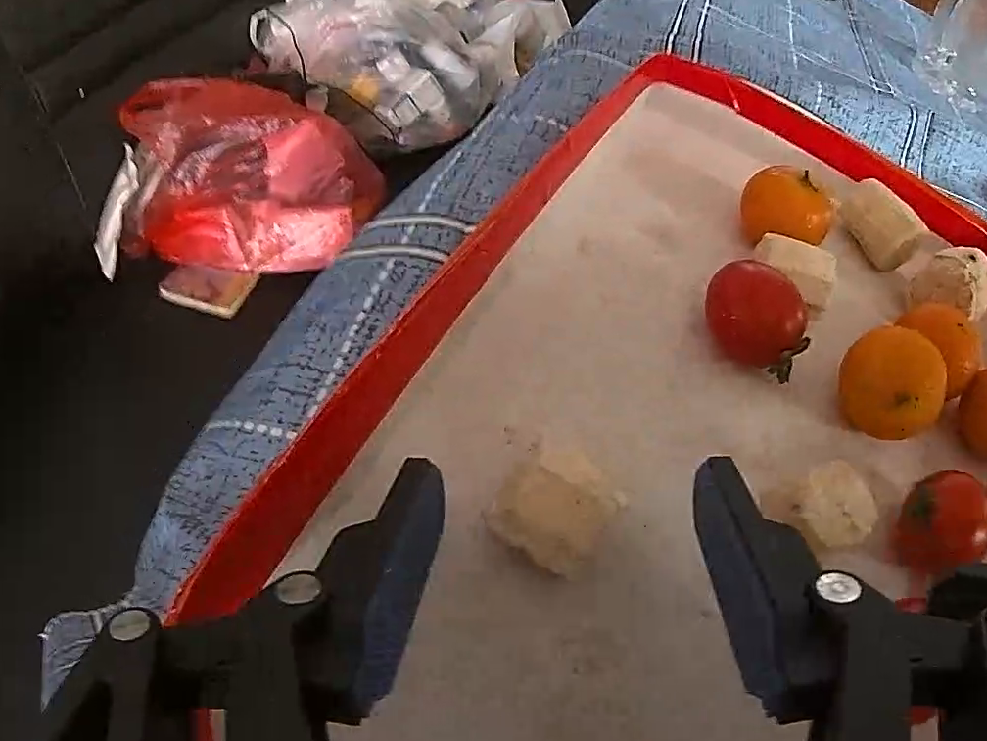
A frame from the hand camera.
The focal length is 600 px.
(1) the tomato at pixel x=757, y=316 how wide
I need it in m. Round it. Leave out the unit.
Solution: 0.03
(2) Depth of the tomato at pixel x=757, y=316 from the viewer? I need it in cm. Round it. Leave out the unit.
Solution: 16
